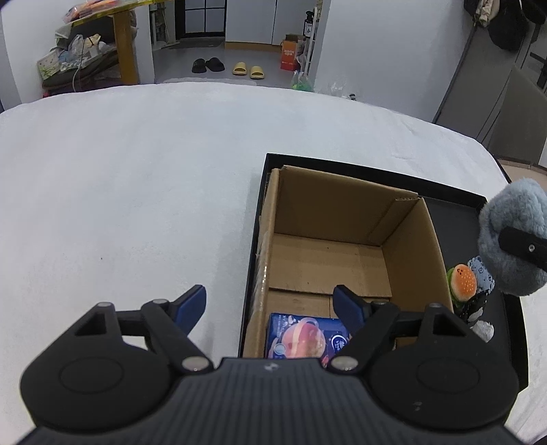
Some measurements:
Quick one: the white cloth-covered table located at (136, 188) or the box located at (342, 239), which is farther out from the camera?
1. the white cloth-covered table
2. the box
1
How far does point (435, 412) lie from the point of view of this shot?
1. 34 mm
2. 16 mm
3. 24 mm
1
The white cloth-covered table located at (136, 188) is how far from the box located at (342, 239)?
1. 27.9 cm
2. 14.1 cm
1
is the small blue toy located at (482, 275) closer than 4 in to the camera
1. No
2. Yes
1
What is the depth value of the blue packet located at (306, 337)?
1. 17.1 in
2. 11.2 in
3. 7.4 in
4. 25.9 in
3
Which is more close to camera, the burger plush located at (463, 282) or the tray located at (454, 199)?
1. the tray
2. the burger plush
2
